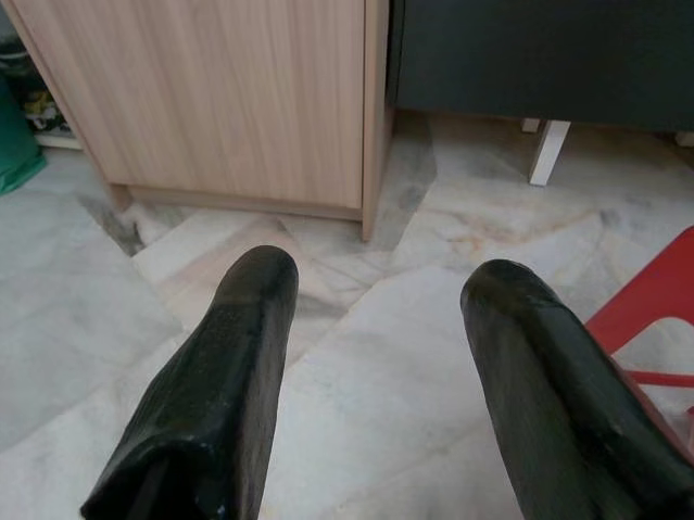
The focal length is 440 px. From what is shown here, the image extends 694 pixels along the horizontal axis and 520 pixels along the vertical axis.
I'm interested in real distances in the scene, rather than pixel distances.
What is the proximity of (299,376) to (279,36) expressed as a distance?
51.3cm

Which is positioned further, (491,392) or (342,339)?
(342,339)

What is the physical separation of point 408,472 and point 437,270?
380 mm

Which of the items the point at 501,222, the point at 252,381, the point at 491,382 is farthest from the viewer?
the point at 501,222

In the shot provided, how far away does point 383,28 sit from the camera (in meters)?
0.69

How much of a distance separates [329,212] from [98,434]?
21.50 inches

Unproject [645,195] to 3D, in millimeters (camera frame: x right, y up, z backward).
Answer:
(692, 148, -1001)

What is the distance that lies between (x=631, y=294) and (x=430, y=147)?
0.81 meters

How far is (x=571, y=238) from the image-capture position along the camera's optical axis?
0.91 meters

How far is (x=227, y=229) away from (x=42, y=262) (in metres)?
0.37

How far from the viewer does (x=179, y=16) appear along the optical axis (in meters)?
0.63

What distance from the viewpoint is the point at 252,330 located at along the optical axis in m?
0.07

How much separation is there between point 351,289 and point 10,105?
0.91 m

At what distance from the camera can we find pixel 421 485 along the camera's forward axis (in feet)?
1.95

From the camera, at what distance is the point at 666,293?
0.35m

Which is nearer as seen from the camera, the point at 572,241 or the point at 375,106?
the point at 375,106

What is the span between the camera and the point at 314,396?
68.3 cm

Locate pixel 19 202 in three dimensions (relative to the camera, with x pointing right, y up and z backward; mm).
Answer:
(-743, 131, -995)

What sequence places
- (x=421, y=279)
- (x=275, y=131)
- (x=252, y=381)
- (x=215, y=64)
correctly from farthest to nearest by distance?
(x=421, y=279) → (x=275, y=131) → (x=215, y=64) → (x=252, y=381)

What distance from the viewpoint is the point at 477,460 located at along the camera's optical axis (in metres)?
0.62

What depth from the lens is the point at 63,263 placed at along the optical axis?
873 millimetres

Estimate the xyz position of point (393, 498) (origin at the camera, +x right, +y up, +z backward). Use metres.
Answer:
(0.063, -0.321, -0.584)

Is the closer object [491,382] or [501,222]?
[491,382]
